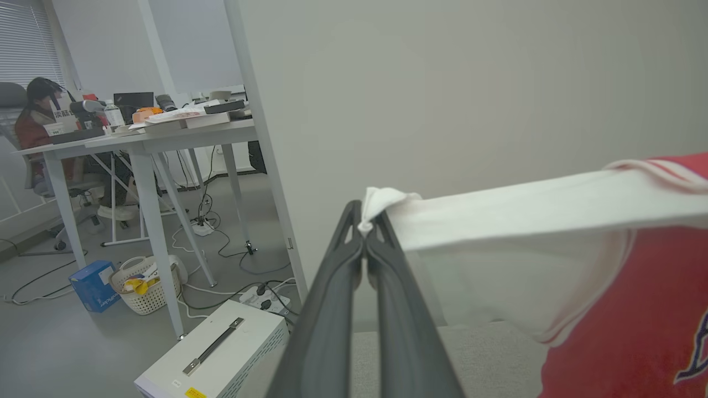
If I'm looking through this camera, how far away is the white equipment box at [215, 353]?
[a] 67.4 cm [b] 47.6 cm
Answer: [a] 67.4 cm
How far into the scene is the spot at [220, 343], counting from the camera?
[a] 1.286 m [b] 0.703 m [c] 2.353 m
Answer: [b] 0.703 m
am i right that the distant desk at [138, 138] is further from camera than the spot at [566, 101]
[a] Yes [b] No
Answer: [a] Yes
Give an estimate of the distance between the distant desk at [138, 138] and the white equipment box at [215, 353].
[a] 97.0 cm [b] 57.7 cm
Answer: [b] 57.7 cm
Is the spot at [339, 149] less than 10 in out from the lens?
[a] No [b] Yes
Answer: [a] No
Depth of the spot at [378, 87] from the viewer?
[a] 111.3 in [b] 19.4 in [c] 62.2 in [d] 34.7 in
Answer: [b] 19.4 in
